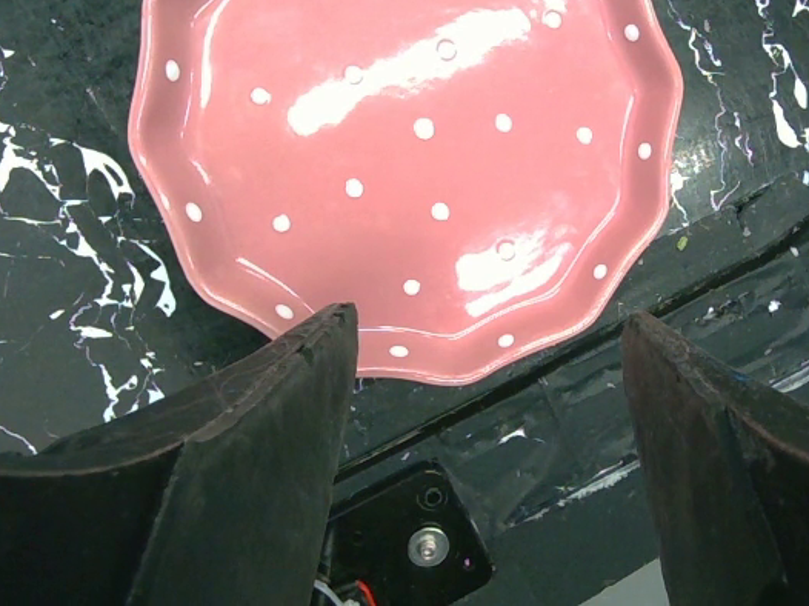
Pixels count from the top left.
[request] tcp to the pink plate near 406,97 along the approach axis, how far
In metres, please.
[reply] Approx. 0.119 metres.
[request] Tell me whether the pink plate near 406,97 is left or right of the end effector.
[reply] Easy: left.
